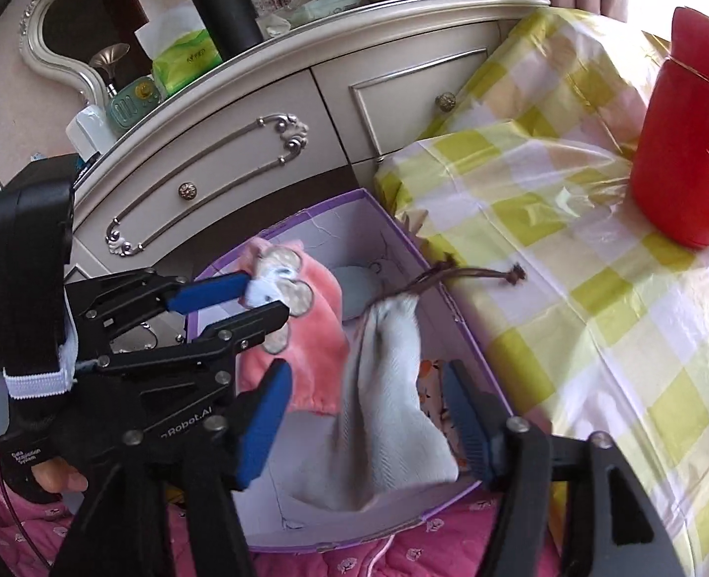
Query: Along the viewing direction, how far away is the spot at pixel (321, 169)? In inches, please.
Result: About 15.8 inches
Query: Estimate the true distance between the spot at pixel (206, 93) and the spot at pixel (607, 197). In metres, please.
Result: About 0.448 metres
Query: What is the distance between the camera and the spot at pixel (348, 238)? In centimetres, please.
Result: About 37.9 centimetres
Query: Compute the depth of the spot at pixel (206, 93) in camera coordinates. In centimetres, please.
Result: About 26.0 centimetres
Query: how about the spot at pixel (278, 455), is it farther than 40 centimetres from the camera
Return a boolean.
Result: False
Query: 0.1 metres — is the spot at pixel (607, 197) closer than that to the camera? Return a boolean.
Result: False
